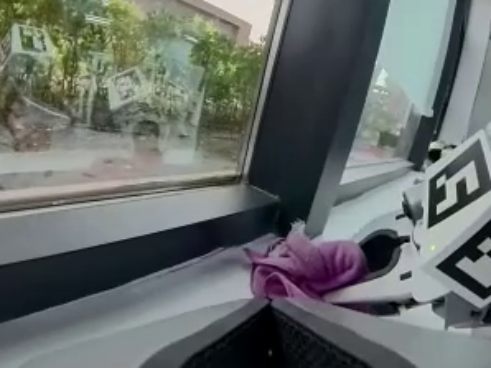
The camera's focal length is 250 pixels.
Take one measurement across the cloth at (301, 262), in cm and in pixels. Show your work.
True size: about 11.1 cm
Opposite edges: (249, 262), (366, 262)
Size in pixels = 366 - 249 = 117 px
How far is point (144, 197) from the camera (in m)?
0.248
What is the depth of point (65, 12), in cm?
15.4
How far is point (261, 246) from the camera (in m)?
0.309
